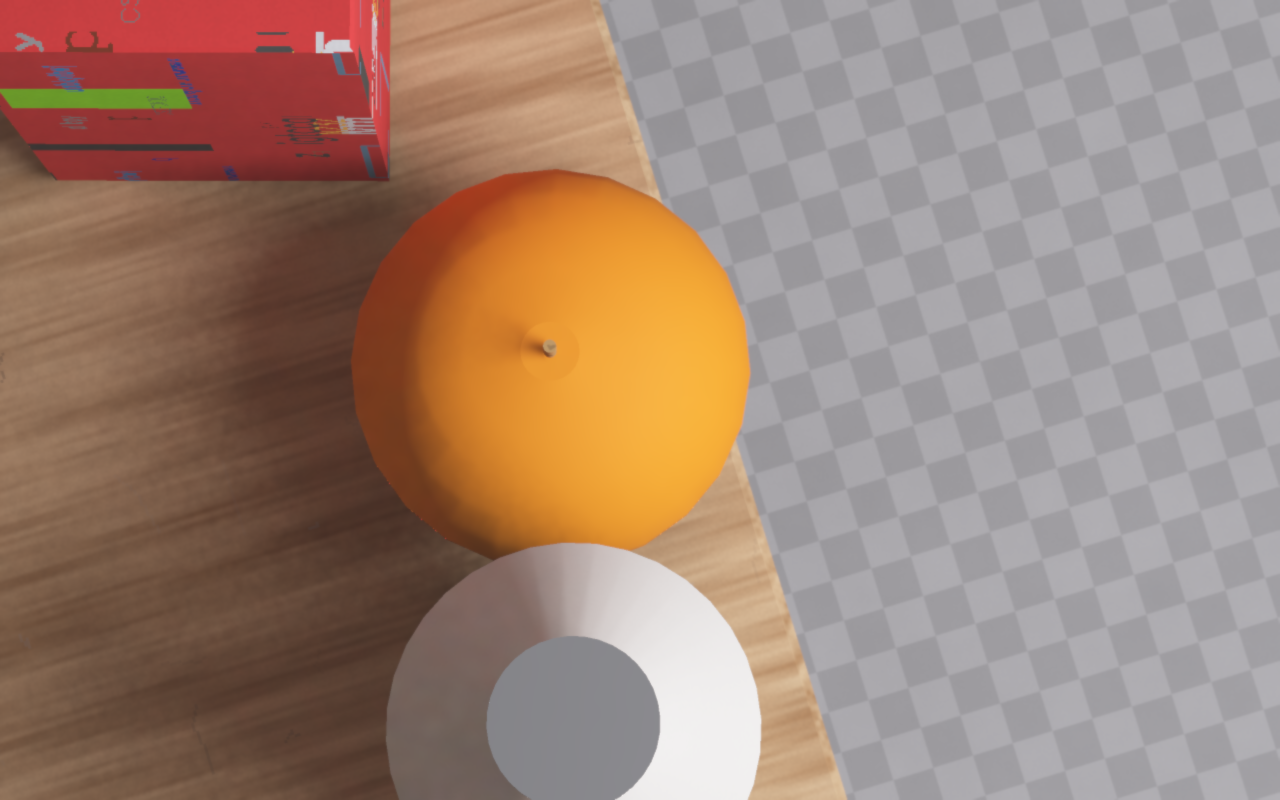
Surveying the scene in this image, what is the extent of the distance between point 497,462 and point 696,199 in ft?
2.918

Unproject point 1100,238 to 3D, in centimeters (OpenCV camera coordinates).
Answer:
(16.9, -5.9, 186.1)

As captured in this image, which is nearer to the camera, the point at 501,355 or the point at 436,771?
the point at 436,771

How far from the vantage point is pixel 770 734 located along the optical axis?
1039 mm

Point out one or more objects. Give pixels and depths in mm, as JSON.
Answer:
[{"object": "bottle", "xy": [573, 686], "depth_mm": 872}]

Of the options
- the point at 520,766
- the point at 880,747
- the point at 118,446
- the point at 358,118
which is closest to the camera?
the point at 520,766

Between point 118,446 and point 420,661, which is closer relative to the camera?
point 420,661

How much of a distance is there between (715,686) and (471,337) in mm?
100

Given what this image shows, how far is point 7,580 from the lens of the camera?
104.0 centimetres

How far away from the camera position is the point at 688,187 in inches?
73.24

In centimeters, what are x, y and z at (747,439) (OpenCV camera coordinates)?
(3.9, 1.4, 185.2)

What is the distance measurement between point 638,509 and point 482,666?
0.094 metres

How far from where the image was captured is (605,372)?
3.193ft

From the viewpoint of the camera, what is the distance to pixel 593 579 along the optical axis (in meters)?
0.914

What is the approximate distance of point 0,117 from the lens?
1.048 meters

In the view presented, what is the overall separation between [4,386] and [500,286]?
0.413 feet

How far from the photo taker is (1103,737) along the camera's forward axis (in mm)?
1844

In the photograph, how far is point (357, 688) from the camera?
103.9 centimetres
